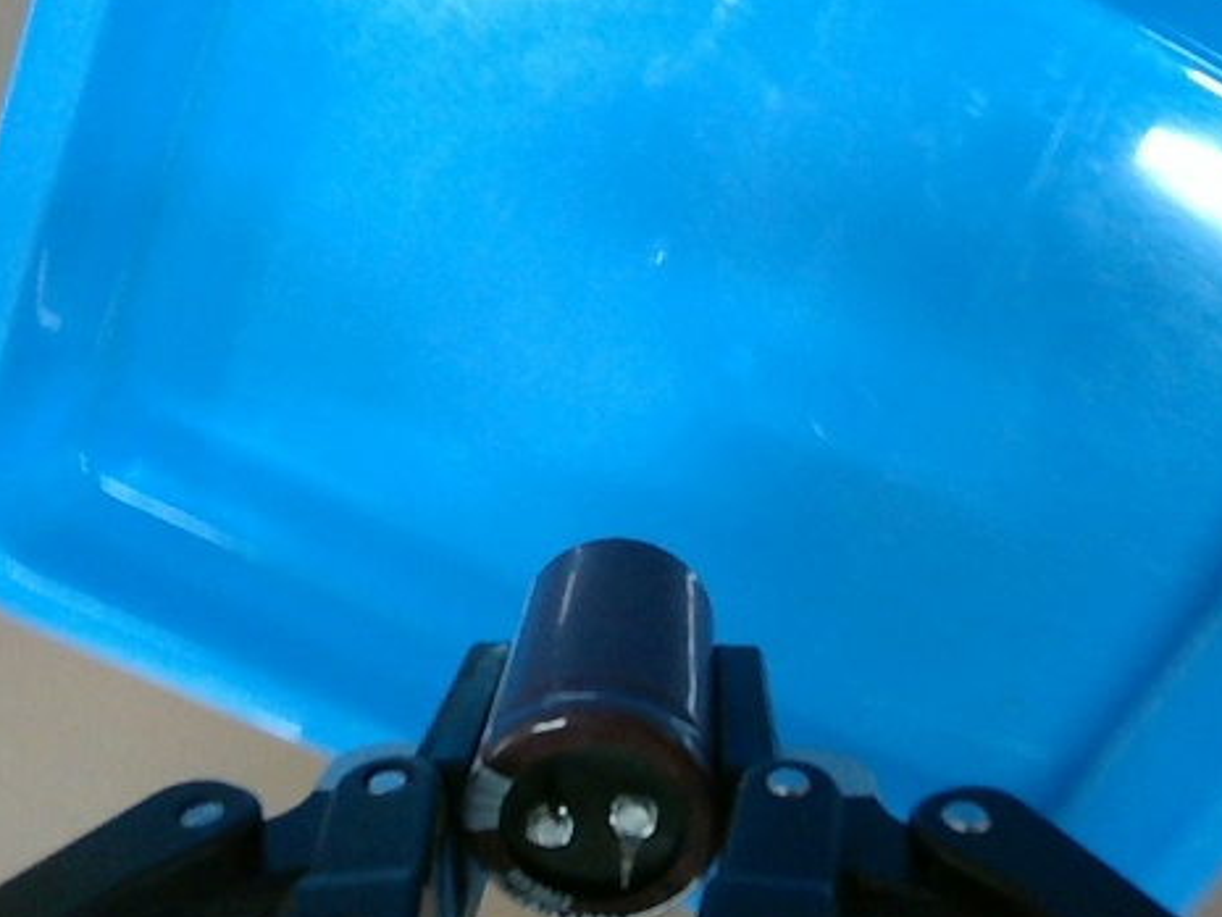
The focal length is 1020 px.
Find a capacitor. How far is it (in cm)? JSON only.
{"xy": [597, 713], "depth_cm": 12.0}
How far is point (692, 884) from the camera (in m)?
0.121
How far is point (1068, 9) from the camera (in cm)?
22.2
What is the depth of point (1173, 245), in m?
0.238
